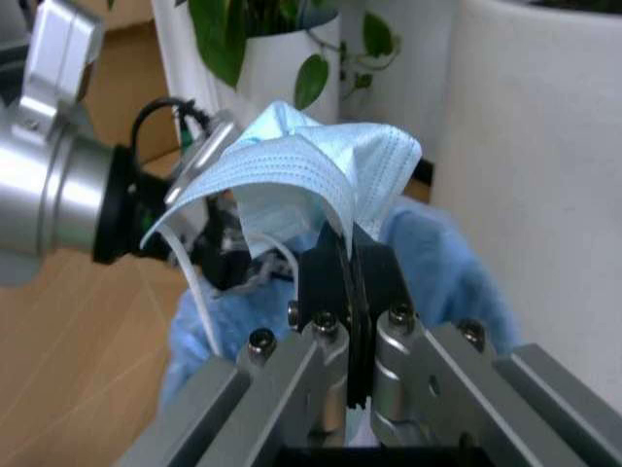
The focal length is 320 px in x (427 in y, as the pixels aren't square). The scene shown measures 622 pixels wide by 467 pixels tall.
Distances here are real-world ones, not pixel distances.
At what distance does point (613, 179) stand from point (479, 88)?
0.394 feet

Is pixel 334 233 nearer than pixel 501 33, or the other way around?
pixel 334 233

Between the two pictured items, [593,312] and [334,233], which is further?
[593,312]

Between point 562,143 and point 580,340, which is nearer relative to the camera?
point 562,143

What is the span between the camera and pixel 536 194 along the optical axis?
0.291m

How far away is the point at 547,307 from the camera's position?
32.8 centimetres

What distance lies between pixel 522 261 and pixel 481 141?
103 mm

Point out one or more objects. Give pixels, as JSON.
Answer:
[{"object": "light-blue face mask", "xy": [292, 176]}]

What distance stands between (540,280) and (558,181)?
8.5 cm

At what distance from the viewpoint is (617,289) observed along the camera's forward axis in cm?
29.3

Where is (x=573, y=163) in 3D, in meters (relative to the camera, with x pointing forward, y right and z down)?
(0.265, 0.226, -0.047)

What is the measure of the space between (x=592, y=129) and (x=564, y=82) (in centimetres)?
3.6

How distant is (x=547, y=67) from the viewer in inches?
9.97

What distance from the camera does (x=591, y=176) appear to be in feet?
0.859

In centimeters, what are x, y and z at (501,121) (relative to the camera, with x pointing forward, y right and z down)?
(29.1, 17.9, -8.1)

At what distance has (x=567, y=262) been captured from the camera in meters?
0.299

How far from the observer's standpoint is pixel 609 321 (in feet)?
1.016

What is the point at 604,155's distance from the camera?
252 mm
